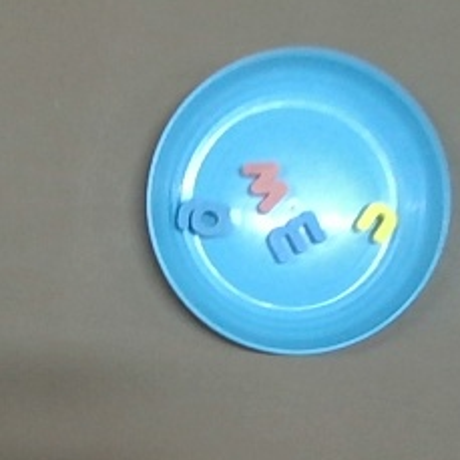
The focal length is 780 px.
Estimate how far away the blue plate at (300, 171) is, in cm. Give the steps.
Real span ≈ 19.7 cm
Edges: (190, 309), (406, 93)
Span in pixels = √((406 - 190)² + (309 - 93)²) = 305 px
Distance = focal length × real span / span in pixels = 780 × 19.7 / 305 = 50.4 cm
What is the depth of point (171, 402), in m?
0.534
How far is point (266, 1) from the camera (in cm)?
52.0
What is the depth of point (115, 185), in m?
0.527
